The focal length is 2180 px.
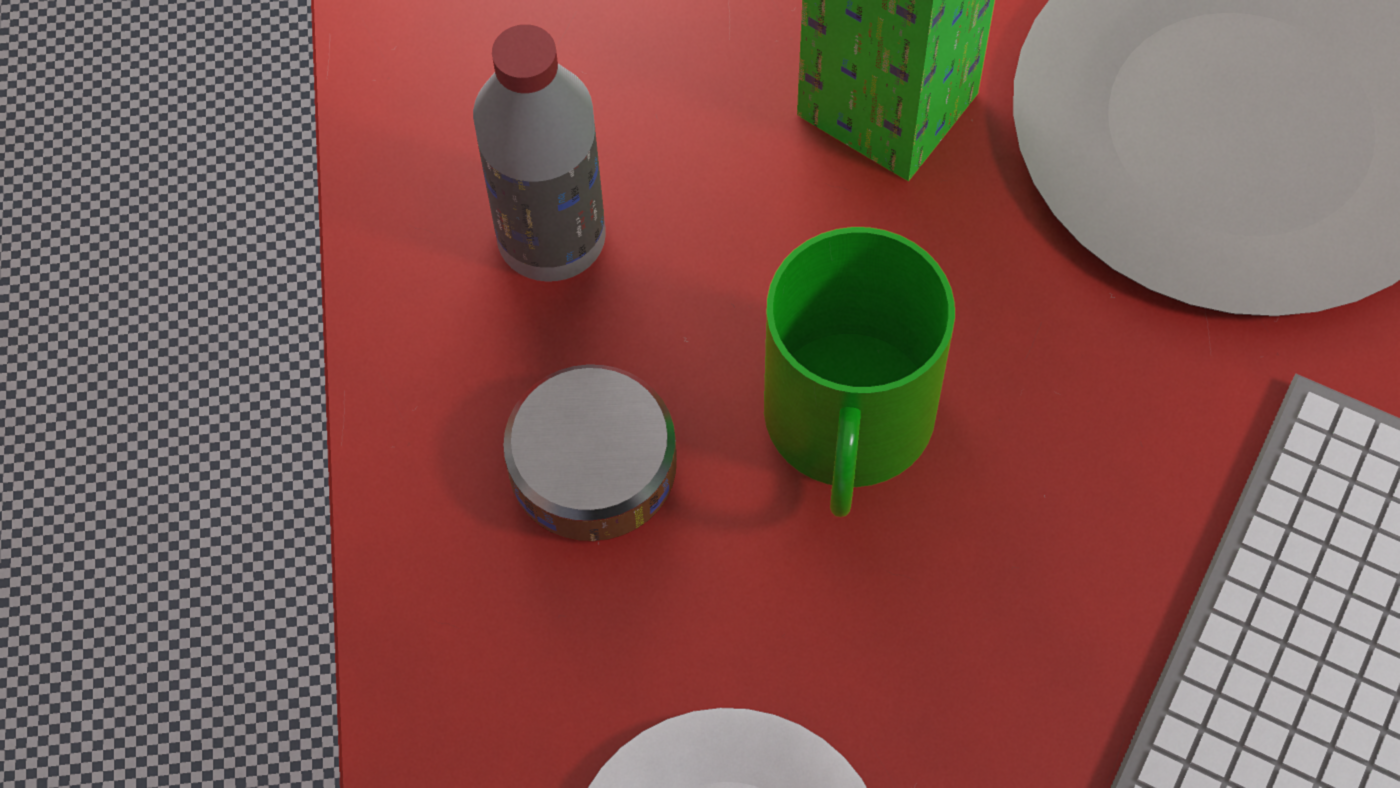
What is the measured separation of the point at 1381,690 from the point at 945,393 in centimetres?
25.7

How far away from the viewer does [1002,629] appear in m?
1.066

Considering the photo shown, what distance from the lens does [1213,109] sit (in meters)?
1.191

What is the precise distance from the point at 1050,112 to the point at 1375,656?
33.9 centimetres

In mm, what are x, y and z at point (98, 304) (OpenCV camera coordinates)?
(-589, -88, 2138)

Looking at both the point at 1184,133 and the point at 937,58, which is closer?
the point at 937,58

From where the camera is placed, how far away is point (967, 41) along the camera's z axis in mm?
1123

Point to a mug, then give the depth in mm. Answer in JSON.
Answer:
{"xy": [855, 338], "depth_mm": 1132}

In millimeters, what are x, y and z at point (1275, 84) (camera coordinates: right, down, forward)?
(316, -170, 1198)

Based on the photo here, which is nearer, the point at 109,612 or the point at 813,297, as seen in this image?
the point at 813,297

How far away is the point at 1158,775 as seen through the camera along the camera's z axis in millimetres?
1016

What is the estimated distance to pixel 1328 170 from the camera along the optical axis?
117.3 cm

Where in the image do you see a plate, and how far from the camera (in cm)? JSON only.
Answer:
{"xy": [1221, 144], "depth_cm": 118.1}

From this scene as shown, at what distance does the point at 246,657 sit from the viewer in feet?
6.484

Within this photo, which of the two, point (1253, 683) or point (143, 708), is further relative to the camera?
point (143, 708)

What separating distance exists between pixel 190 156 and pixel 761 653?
1324 mm

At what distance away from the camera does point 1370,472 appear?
108.1cm

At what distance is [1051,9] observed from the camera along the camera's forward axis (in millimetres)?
1209

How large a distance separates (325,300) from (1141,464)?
432mm
